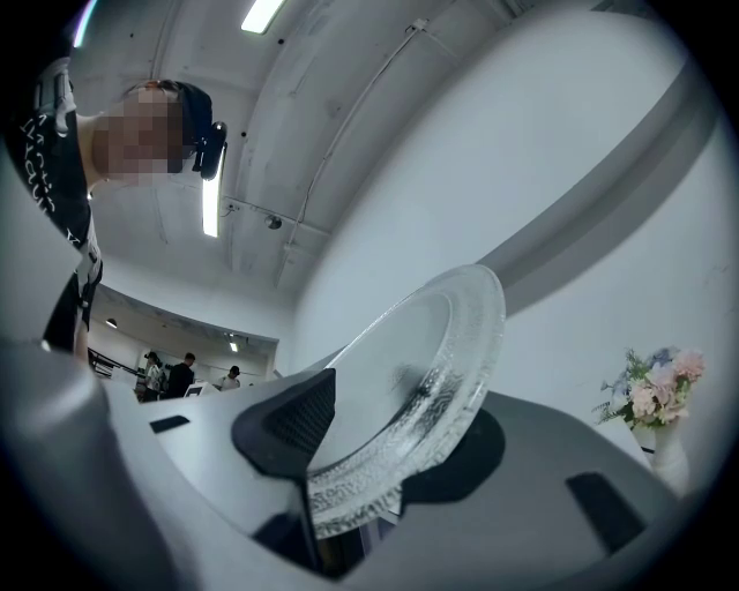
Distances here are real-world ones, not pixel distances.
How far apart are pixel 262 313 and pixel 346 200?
7.602 ft

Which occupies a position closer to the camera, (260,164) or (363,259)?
(363,259)

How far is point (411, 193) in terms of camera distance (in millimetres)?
897

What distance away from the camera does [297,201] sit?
1.990 meters

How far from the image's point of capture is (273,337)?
8.735 feet

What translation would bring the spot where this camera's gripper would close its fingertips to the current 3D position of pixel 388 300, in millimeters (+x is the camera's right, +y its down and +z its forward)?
(102, -10, 718)

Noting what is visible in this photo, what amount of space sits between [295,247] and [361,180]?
1300 mm

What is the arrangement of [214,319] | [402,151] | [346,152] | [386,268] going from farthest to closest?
[214,319]
[346,152]
[402,151]
[386,268]

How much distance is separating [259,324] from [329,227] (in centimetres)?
198.1

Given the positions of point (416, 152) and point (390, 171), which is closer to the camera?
point (416, 152)

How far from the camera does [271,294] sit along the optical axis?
3.009 meters

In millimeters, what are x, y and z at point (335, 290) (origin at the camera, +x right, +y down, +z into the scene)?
(-289, -12, 1495)

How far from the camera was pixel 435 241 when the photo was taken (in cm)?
65.7

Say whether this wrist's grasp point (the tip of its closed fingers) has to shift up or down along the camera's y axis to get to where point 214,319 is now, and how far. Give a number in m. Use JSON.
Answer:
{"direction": "down", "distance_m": 0.385}

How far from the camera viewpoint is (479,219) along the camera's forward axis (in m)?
0.504

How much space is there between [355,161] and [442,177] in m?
1.253

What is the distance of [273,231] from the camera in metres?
2.266

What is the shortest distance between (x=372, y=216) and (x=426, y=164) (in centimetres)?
54.3

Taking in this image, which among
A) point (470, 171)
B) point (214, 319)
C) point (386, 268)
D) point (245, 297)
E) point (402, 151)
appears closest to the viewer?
point (470, 171)

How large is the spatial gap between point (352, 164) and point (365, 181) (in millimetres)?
225

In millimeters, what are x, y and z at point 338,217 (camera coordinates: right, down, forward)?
(-373, -931, 2074)

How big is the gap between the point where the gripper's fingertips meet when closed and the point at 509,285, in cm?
64.7

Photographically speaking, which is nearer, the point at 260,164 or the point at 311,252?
the point at 260,164

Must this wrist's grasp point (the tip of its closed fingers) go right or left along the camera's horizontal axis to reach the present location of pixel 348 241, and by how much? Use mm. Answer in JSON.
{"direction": "left", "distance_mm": 183}

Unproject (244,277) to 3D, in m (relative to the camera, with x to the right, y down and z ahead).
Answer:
(-2.305, -0.261, 2.828)

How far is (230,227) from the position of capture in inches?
82.37

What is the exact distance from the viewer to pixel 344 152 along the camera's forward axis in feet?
4.788
